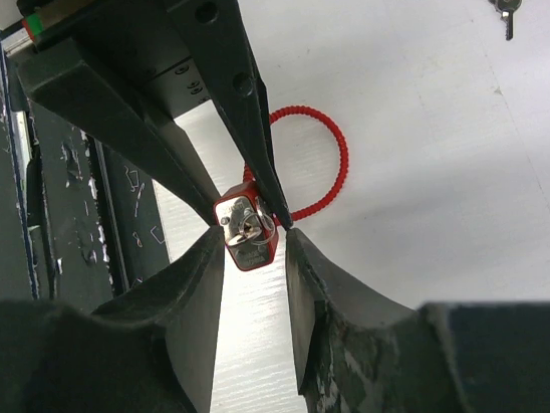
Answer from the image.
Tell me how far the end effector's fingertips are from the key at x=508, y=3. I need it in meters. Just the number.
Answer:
0.236
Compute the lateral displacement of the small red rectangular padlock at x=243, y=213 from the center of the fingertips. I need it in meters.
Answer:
left: 0.005
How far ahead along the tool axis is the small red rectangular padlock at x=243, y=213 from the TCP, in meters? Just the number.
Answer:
0.014
